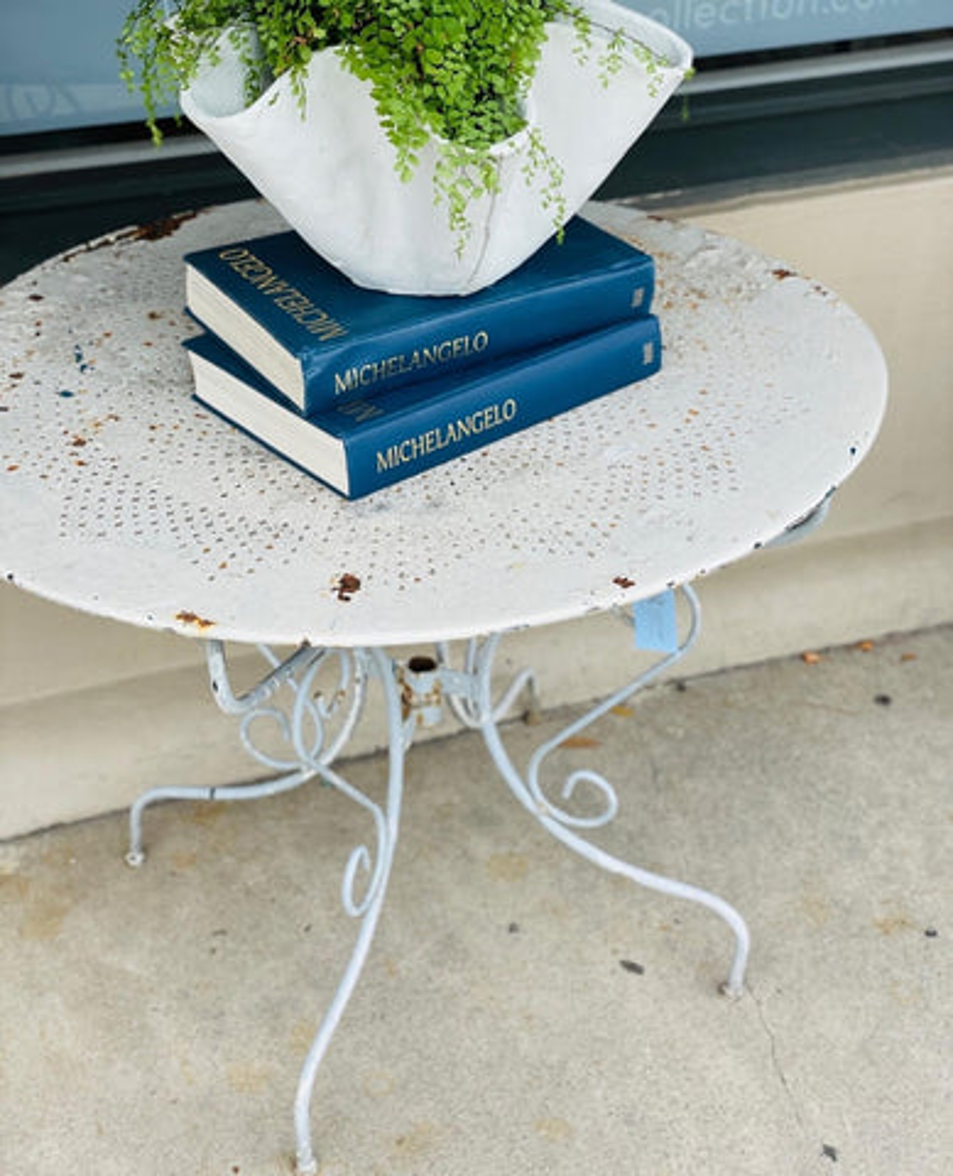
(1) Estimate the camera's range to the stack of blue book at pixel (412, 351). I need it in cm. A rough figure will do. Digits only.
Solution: 173
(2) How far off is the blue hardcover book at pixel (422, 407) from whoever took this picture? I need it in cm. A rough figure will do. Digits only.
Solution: 171
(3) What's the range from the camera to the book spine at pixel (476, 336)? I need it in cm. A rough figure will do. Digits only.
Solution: 176
